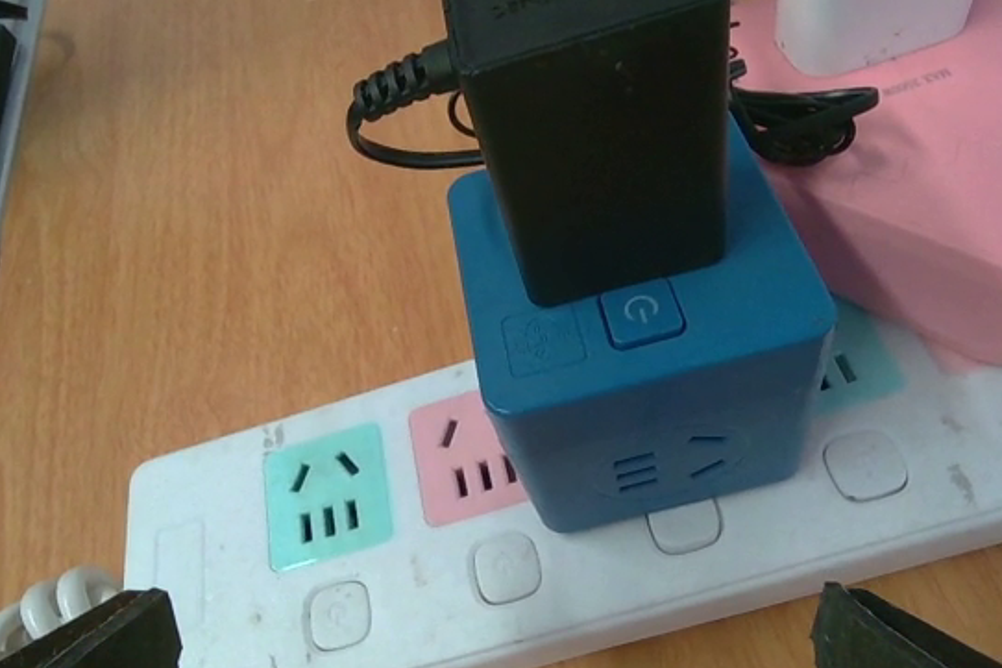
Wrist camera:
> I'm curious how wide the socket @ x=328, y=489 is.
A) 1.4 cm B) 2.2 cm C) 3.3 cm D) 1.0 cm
C) 3.3 cm
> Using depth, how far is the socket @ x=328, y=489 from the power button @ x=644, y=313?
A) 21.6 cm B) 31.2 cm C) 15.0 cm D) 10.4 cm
D) 10.4 cm
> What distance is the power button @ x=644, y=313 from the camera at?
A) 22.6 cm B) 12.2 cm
B) 12.2 cm
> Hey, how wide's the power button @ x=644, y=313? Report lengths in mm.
12 mm.
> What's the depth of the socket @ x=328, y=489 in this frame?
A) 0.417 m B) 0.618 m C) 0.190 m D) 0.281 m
C) 0.190 m
